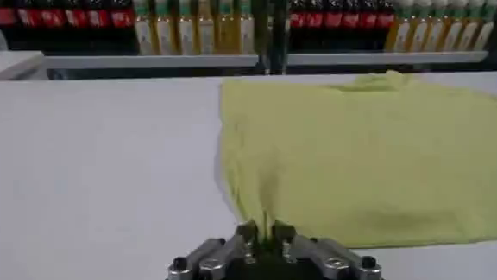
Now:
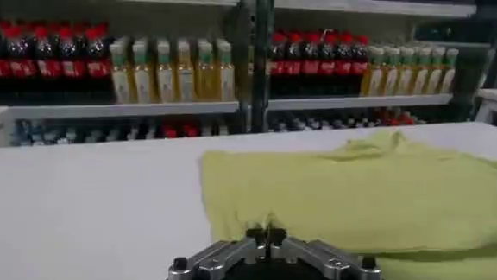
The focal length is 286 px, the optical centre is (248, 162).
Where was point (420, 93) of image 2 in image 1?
[451, 50]
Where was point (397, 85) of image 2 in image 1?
[426, 41]
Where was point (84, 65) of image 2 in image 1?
[108, 15]
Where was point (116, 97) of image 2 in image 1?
[139, 48]
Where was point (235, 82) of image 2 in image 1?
[255, 35]
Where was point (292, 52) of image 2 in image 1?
[314, 3]
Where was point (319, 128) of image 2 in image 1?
hidden
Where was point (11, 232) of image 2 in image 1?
[52, 138]
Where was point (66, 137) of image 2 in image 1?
hidden
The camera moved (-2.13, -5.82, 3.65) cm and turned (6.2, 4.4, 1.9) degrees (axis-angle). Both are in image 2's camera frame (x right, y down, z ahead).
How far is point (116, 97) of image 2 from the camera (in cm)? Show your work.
In image 1: (139, 48)
Lens distortion: small
With the camera's turn undone = (139, 48) rotated by (-6.2, -4.4, -1.9) degrees = (114, 83)
Disparity in y = 83 − 97 = -14 px
Pixels from centre = 83 − 162 = -79 px
Depth = (focal length × move down − pixels from centre × move ahead) ÷ disparity = (286 × (-5.82) − (-79) × 3.65) ÷ (-14) = (-1664.52 − (-288.35)) ÷ (-14) = -1376.17 ÷ (-14) = 98.3 cm
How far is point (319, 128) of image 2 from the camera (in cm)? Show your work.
In image 1: hidden, so can't triangulate
Depth ≈ 128.4 cm
